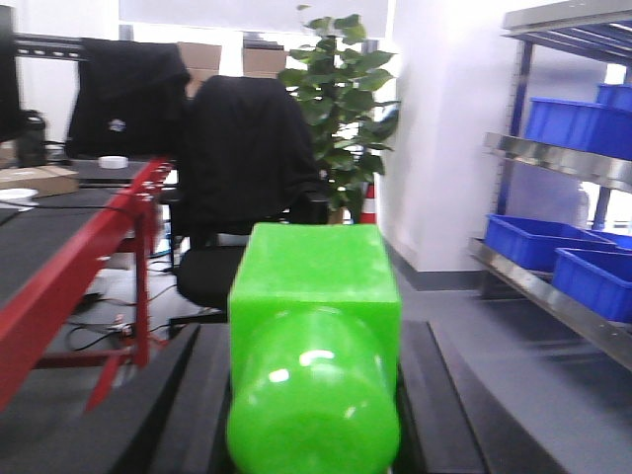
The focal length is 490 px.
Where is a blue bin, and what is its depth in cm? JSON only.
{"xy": [527, 241], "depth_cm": 206.3}
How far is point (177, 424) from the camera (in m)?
0.083
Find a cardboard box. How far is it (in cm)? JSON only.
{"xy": [262, 63], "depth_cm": 276.4}
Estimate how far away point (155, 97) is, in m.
1.835
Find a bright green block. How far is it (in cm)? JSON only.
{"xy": [317, 306], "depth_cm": 8.7}
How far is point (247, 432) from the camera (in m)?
0.077
